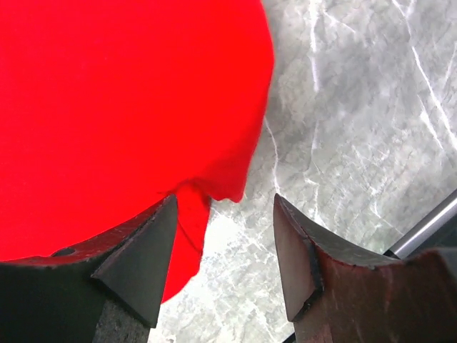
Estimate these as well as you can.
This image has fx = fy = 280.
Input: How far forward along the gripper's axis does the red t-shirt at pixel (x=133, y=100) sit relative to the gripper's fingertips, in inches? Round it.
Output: 4 in
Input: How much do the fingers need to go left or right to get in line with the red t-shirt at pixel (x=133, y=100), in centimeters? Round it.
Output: 7 cm to the left
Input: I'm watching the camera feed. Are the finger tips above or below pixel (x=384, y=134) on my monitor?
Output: below
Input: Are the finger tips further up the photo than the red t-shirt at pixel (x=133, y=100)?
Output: no
